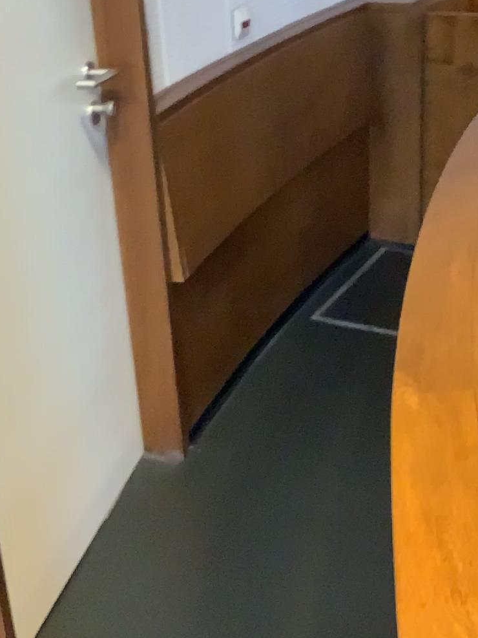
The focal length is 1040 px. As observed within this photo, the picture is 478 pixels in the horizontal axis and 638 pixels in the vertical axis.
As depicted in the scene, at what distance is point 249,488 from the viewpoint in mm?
2511

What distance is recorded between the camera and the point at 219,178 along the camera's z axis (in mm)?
2713

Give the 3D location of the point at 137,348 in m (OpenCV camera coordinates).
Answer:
(-0.24, 0.07, 2.54)

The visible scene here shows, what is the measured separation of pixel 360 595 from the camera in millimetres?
2168

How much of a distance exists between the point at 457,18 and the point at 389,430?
8.34ft

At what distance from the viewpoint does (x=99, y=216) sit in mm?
2309

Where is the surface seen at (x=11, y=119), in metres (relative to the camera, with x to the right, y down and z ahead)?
(-0.42, -0.36, 1.90)

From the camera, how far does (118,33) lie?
84.9 inches

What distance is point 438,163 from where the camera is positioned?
12.0 ft

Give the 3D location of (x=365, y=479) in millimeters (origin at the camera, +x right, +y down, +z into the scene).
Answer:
(305, 383, 2532)

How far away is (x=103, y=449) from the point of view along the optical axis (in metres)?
2.44

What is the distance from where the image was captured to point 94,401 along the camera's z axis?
2356 millimetres

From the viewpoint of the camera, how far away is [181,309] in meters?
2.62
